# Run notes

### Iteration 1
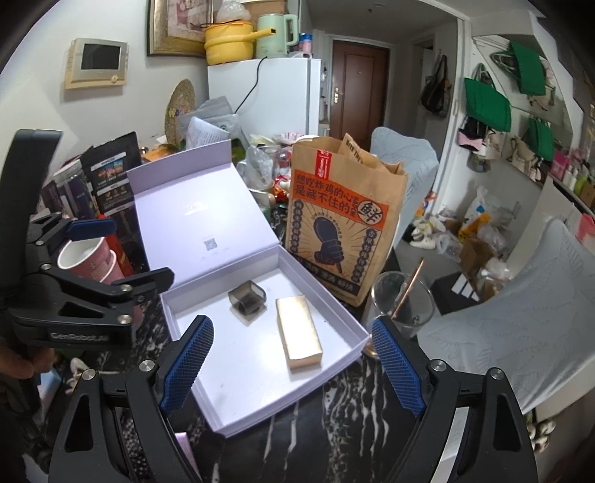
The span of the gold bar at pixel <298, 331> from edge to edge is 0.047 metres.
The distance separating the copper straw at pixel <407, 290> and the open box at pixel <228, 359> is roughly 0.268 metres.

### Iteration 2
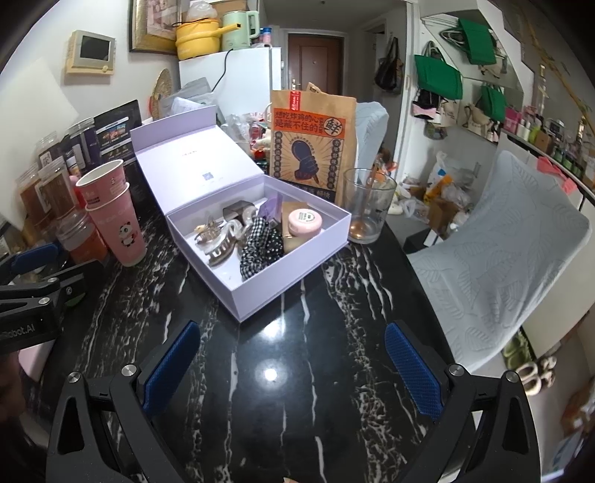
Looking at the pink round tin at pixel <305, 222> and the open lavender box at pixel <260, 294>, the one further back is the pink round tin.
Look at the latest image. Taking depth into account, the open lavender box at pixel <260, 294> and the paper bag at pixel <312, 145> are 0.281 metres apart.
